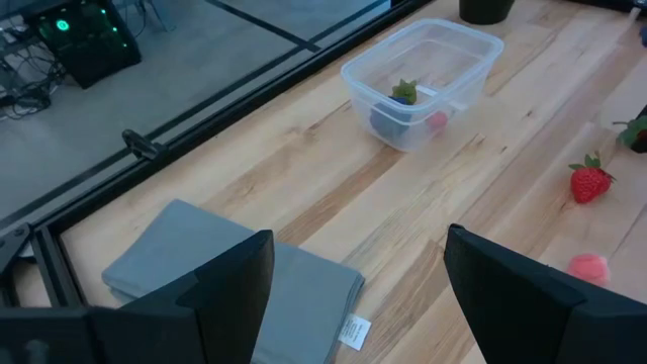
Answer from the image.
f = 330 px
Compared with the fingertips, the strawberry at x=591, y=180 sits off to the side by 25.1 cm right.
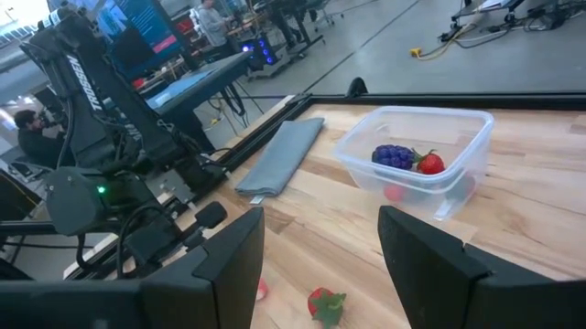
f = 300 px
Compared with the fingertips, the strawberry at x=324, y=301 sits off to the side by 2.1 cm right.
